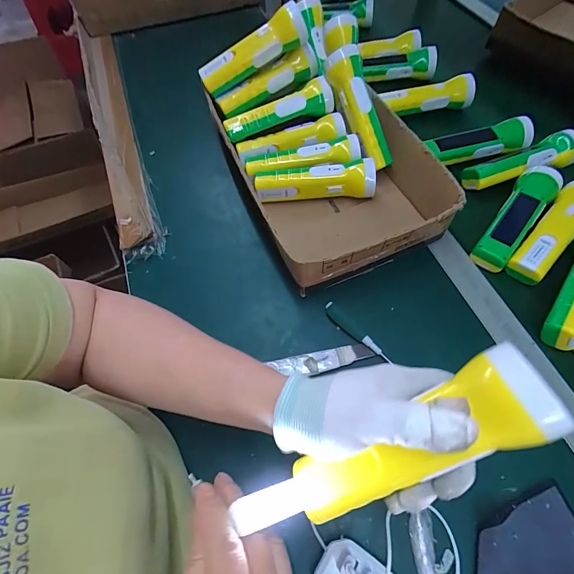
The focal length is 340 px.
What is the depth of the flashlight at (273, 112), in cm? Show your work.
Endpoints: (227, 133), (332, 91)
Real span: about 17.1 cm
Apparent span = sqrt((332 - 227)^2 + (133 - 91)^2) = 113 px
Depth = focal length * real span / apparent span = 340 * 17.1 / 113 = 51.5 cm
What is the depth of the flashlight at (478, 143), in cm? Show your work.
Endpoints: (434, 155), (534, 128)
Real span: about 16.2 cm
Apparent span = sqrt((534 - 434)^2 + (155 - 128)^2) = 104 px
Depth = focal length * real span / apparent span = 340 * 16.2 / 104 = 53.0 cm
